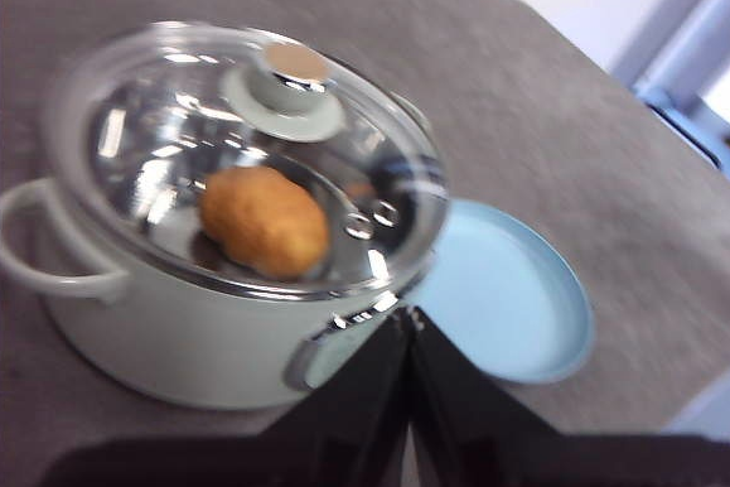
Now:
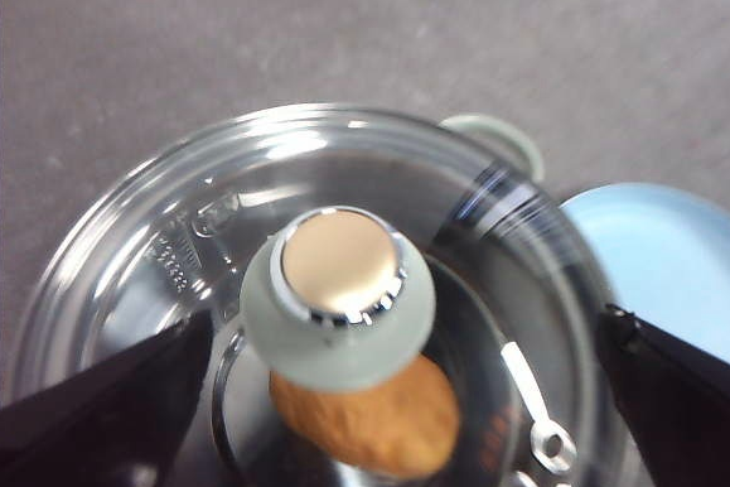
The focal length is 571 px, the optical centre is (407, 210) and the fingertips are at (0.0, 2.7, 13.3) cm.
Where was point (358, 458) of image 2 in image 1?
[252, 237]
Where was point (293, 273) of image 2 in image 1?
[269, 57]
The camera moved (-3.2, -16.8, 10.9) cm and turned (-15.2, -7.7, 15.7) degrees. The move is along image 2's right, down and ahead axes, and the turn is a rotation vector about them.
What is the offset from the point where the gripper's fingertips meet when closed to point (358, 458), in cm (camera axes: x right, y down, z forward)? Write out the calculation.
In image 1: (252, 237)
Lens distortion: small
Corrected for the turn = (252, 237) rotated by (15.2, 7.7, -15.7) degrees = (322, 117)
Shift in y = 117 − 458 = -341 px
Pixels from centre = 117 − 210 = -93 px
Depth = (focal length × move down − pixels from centre × move ahead) ÷ shift = (571 × (-16.8) − (-93) × 10.9) ÷ (-341) = (-9592.8 − (-1013.7)) ÷ (-341) = -8579.1 ÷ (-341) = 25.2 cm
Right of the camera = (x − centre x) × depth ÷ focal length = (358 − 407) × 25.2 ÷ 571 = -2.2 cm
Down from the camera = (y − centre y) × depth ÷ focal length = (458 − 210) × 25.2 ÷ 571 = 10.9 cm
Offset = (right, down, depth) − fingertips = (-2.2, 10.9, 25.2) − (0.0, 2.7, 13.3) = (-2.2, 8.2, 11.9) cm
Between the fingers? no
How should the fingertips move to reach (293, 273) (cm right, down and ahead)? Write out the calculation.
In image 1: (269, 57)
Lens distortion: small
Corrected for the turn = (269, 57) rotated by (15.2, 7.7, -15.7) degrees = (277, -75)
Shift in y = -75 − 273 = -348 px
Pixels from centre = -75 − 210 = -285 px
Depth = (focal length × move down − pixels from centre × move ahead) ÷ shift = (571 × (-16.8) − (-285) × 10.9) ÷ (-348) = (-9592.8 − (-3106.5)) ÷ (-348) = -6486.3 ÷ (-348) = 18.6 cm
Right of the camera = (x − centre x) × depth ÷ focal length = (293 − 407) × 18.6 ÷ 571 = -3.7 cm
Down from the camera = (y − centre y) × depth ÷ focal length = (273 − 210) × 18.6 ÷ 571 = 2.1 cm
Offset = (right, down, depth) − fingertips = (-3.7, 2.1, 18.6) − (0.0, 2.7, 13.3) = (-3.7, -0.6, 5.3) cm
Between the fingers? no
